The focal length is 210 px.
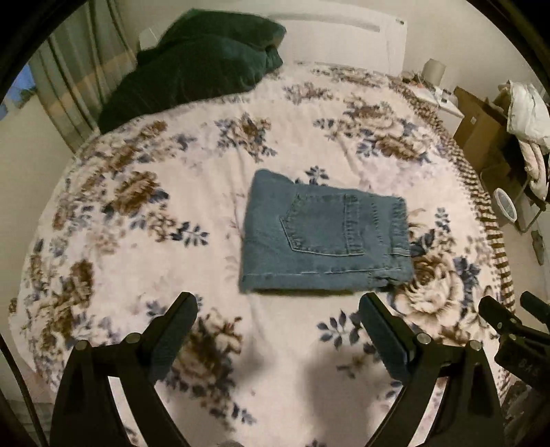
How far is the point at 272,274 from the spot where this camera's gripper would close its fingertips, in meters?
0.195

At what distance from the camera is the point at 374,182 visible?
1.497 feet

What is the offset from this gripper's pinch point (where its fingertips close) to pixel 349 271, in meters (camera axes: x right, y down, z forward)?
(0.116, 0.027, 0.190)

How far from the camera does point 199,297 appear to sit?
34.3 centimetres

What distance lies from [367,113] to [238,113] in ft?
1.492

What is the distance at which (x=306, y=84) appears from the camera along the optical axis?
0.747 meters

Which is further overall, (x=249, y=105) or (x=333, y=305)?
(x=249, y=105)

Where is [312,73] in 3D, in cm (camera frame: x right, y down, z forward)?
(17.7, -80.2, 83.4)

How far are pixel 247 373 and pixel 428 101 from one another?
1523mm

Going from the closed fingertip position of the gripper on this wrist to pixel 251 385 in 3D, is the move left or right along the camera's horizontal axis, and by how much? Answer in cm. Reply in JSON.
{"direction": "left", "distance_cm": 4.0}

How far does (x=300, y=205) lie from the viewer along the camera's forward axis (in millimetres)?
394

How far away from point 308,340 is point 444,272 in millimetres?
321

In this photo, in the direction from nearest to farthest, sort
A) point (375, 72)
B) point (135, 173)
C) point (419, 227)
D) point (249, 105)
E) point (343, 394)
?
point (343, 394) → point (419, 227) → point (135, 173) → point (249, 105) → point (375, 72)

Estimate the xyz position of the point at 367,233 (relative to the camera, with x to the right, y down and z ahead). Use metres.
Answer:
(0.165, 0.001, 0.361)

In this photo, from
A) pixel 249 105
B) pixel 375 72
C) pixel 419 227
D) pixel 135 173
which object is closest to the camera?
pixel 419 227

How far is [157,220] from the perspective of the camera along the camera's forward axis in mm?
422

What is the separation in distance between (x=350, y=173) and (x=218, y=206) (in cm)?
31.5

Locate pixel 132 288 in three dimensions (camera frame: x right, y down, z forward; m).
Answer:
(-0.297, 0.114, 0.348)

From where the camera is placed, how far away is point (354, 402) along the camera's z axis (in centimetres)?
24.7

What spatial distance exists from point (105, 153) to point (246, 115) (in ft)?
1.896

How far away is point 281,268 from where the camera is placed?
1.077ft

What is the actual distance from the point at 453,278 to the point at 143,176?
821mm

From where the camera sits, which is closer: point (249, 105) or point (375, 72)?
point (249, 105)

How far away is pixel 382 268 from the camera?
32.3 centimetres

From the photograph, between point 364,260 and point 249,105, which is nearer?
point 364,260

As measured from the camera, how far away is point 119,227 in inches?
16.45

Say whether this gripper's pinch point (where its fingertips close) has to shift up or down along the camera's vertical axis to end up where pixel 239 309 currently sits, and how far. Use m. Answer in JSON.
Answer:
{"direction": "down", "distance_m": 0.093}
